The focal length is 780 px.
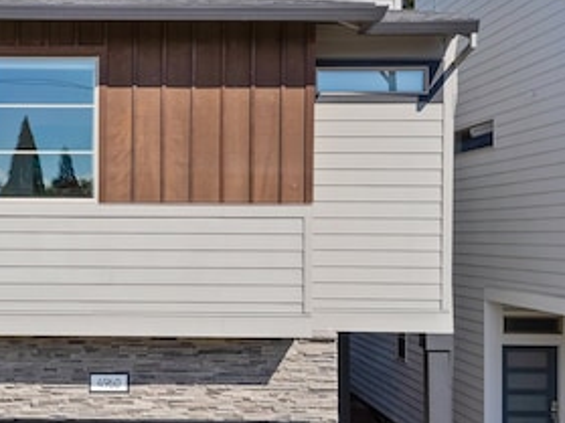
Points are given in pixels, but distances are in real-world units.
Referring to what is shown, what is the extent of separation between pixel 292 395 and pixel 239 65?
320cm

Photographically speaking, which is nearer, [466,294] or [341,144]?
[341,144]

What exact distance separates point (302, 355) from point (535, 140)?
5.20m

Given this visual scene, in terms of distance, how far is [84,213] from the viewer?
6963 mm

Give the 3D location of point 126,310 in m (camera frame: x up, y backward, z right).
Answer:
(-0.91, -7.00, -1.43)

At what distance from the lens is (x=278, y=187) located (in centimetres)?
727

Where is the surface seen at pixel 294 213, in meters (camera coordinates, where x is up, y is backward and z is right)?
(-0.02, -7.25, 0.09)

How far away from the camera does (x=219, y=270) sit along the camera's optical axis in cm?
714

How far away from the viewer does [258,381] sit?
7534 millimetres

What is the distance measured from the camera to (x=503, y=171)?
11927mm

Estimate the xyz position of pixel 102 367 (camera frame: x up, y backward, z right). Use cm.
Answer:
(-150, -732, -174)

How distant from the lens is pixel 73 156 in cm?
706

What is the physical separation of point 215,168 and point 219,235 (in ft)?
2.04

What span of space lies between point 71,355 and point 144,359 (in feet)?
2.31

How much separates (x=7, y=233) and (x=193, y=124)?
1.99 metres

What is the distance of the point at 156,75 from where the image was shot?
716 centimetres

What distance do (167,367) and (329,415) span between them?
5.36 ft

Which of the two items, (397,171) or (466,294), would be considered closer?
(397,171)

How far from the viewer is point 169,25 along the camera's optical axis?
7187 mm

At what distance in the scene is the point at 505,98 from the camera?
38.9 feet

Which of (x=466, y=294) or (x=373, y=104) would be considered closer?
(x=373, y=104)
